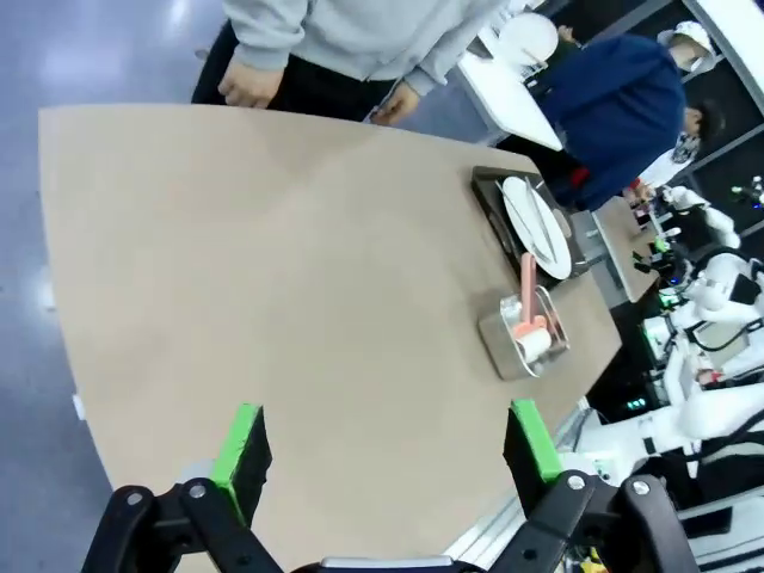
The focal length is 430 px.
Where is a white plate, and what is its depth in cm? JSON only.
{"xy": [521, 211], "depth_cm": 91.2}
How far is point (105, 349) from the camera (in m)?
0.302
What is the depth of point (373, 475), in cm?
41.9
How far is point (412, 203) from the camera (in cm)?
66.4
